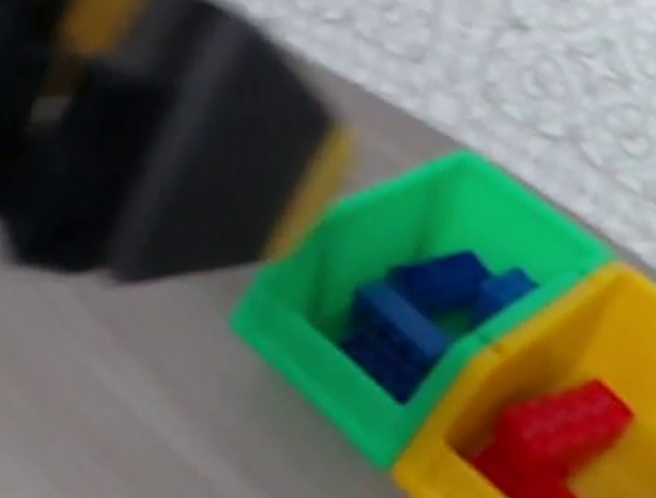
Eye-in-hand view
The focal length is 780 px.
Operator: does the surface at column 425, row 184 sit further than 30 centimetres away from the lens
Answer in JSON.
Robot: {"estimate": true}
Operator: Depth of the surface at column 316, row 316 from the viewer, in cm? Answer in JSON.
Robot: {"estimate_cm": 44.8}
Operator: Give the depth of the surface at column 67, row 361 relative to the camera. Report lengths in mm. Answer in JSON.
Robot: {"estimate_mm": 408}
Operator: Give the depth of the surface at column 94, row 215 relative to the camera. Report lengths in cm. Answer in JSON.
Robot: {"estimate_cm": 14.9}
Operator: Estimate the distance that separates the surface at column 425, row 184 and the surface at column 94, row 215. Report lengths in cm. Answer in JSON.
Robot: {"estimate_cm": 32.3}
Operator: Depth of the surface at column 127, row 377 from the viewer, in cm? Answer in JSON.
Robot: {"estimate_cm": 40.5}
